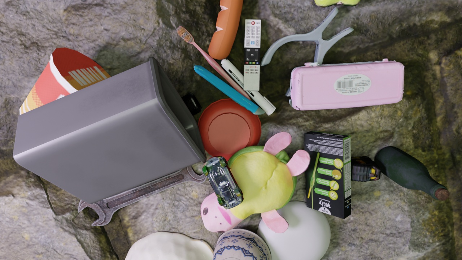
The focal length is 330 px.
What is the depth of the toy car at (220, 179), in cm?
55.4
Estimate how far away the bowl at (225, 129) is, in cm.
61.5
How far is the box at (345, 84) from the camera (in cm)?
57.8
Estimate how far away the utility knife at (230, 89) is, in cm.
59.8
